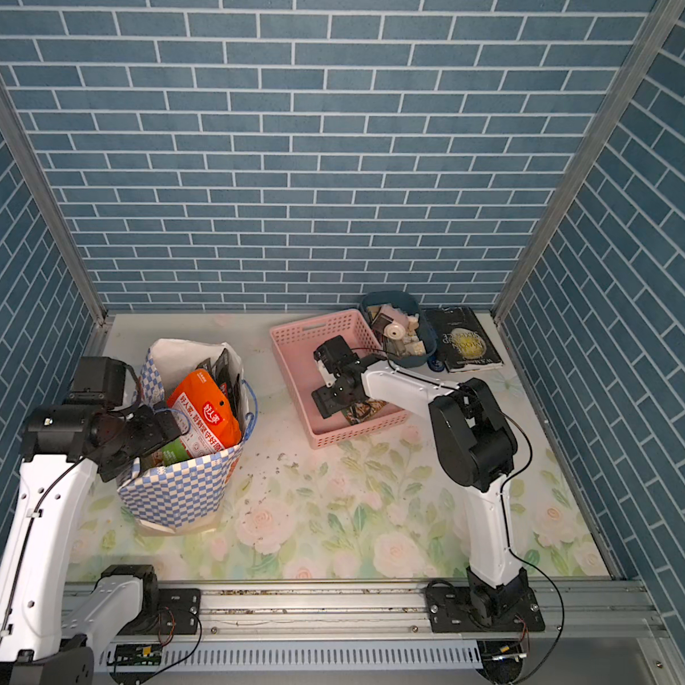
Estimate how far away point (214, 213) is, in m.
1.029
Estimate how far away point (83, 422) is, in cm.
45.9
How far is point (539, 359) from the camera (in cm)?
109.9
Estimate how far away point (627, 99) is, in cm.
81.0
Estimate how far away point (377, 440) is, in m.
0.975
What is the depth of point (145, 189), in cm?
98.1
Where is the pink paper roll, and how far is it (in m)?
(395, 331), 1.106 m
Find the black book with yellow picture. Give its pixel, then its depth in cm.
(461, 343), 114.5 cm
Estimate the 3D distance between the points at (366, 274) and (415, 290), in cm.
16.6
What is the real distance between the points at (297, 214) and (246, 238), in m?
0.144
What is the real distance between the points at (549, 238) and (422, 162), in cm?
40.1
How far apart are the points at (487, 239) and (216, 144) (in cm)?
71.1
